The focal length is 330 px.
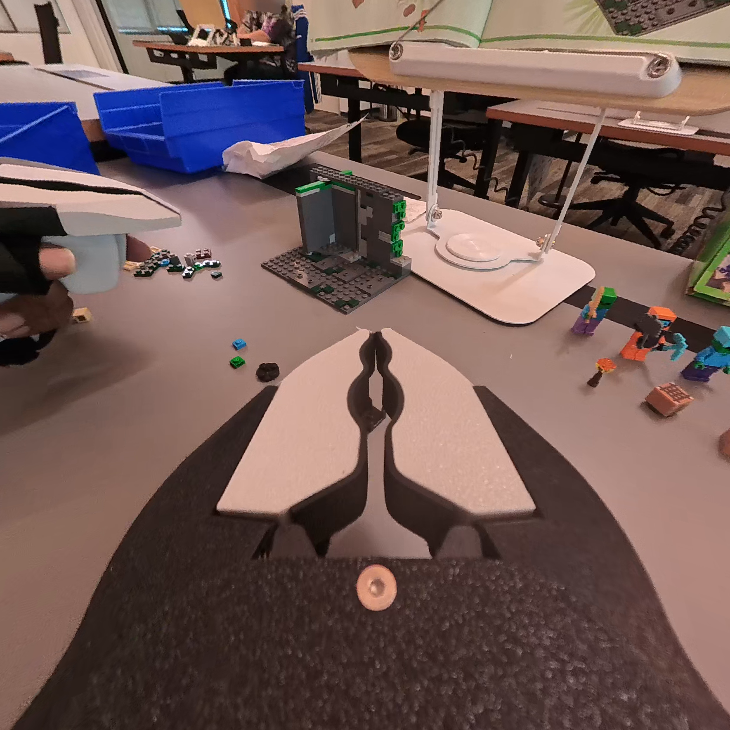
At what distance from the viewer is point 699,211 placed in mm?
2238

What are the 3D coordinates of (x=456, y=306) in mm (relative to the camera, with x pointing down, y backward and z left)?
(-56, -308, -87)

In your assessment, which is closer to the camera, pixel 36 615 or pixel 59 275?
pixel 36 615

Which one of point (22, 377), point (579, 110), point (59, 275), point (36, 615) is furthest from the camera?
point (579, 110)

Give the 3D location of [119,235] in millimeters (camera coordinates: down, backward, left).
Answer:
(-79, -203, 147)

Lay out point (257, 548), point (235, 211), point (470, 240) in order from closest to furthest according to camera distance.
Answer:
1. point (257, 548)
2. point (470, 240)
3. point (235, 211)

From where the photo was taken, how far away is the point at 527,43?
22.8 cm

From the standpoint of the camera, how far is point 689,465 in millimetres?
194

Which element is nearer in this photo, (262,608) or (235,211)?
(262,608)

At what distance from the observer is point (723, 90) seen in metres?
0.194

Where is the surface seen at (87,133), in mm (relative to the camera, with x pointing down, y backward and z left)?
(-399, -577, 475)

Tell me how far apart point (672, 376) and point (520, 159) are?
5.957ft

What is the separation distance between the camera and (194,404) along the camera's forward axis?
9.05 inches

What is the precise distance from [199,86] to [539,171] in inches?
82.52

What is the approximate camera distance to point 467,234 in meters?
0.389

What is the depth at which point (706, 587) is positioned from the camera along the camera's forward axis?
0.153 meters

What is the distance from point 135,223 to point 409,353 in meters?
0.179

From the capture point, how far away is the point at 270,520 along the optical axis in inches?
2.54

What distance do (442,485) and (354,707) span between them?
0.120 ft

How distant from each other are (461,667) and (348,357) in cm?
7.9

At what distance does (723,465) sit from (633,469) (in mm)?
56

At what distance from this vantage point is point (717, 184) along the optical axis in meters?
1.072

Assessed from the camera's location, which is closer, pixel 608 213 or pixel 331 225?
pixel 331 225
